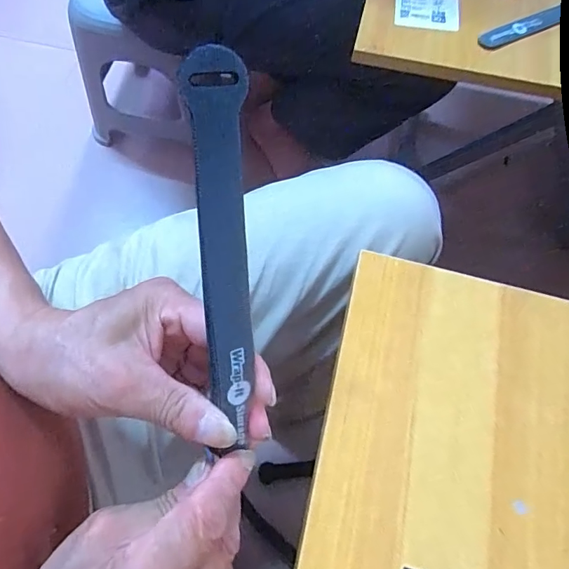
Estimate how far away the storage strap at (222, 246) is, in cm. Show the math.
Opposite edges: (229, 49), (237, 446)
True size ~ 18.2 cm
Size in the image = sqrt((237 - 229)**2 + (446 - 49)**2) = 397 px
Focal length ~ 450 px
Distance from the camera = focal length * true size / size in the image = 450 * 18.2 / 397 = 20.6 cm
